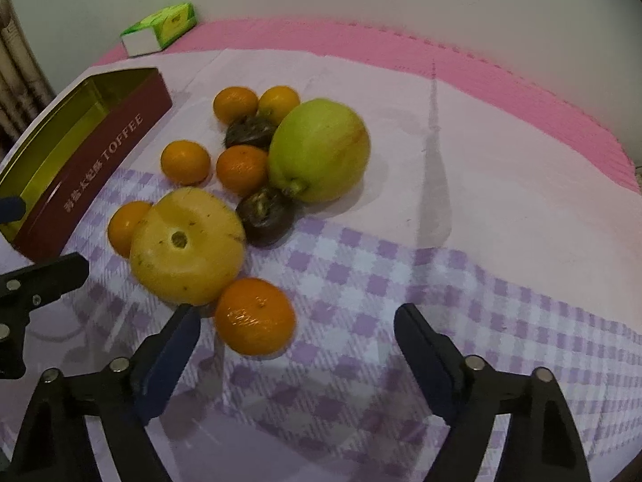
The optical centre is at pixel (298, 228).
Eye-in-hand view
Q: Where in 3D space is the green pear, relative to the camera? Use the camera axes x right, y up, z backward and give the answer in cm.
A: (1.3, 4.7, -14.7)
